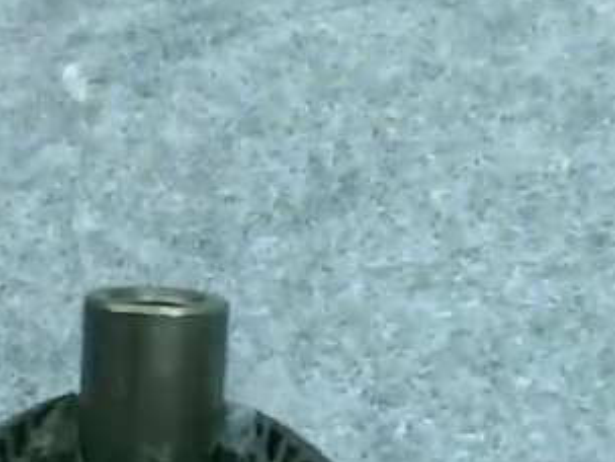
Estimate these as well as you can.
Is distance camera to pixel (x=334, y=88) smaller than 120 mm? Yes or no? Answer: No.
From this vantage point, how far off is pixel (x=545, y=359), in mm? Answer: 178
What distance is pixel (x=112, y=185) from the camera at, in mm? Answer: 180
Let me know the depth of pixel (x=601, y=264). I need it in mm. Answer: 184
